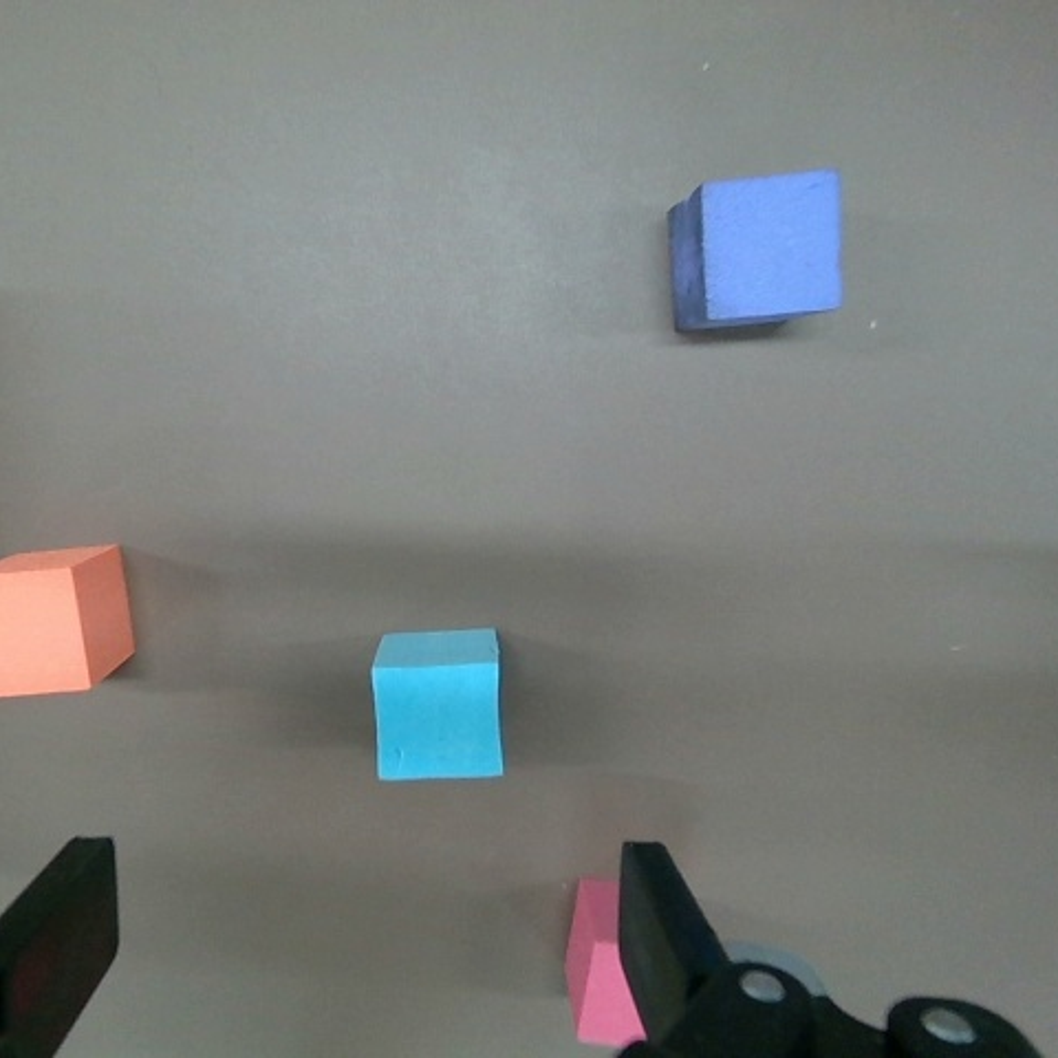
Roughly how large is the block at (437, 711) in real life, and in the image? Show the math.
Physical size: about 7.6 cm
Opposite edges: (435, 630), (439, 776)
Size in the image = sqrt((439 - 435)^2 + (776 - 630)^2) = 146 px
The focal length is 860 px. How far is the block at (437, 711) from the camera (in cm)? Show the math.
Distance from the camera = focal length * physical size / size in the image = 860 * 7.6 / 146 = 44.8 cm
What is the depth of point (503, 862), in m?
0.49
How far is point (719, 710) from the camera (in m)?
0.47
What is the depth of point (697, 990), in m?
0.11
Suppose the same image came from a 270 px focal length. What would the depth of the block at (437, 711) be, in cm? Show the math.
Distance from the camera = focal length * physical size / size in the image = 270 * 7.6 / 146 = 14.1 cm
